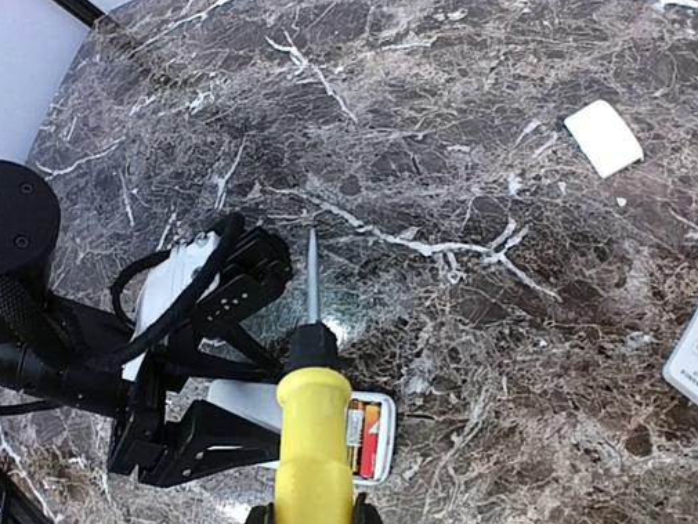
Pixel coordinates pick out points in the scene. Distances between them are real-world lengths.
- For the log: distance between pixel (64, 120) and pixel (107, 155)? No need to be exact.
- ~188 mm
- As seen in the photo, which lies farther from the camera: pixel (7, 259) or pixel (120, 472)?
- pixel (120, 472)
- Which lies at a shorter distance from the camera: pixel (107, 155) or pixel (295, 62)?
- pixel (295, 62)
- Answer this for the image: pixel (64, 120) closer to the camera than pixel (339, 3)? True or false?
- false
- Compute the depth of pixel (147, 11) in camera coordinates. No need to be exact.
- ~591 mm
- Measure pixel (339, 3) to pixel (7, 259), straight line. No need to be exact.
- ~385 mm
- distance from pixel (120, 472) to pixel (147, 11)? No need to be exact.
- ~640 mm
